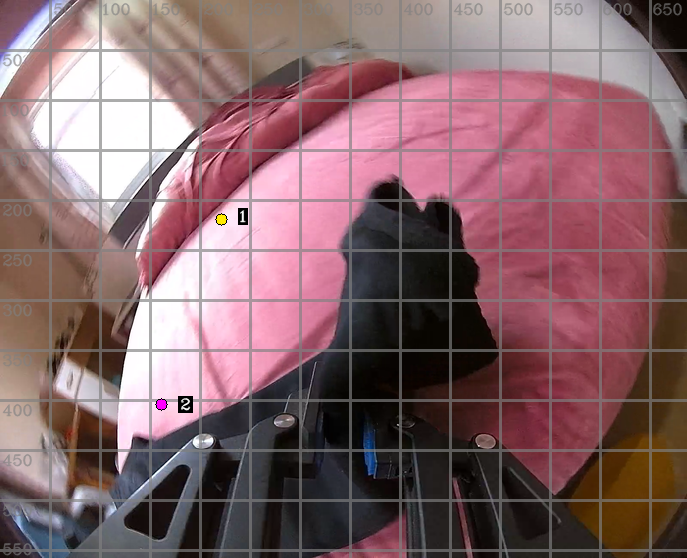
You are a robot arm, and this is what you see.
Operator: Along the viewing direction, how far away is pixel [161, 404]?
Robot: 0.399 m
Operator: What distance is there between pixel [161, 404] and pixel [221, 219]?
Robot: 0.618 m
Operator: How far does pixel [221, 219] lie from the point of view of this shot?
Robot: 0.792 m
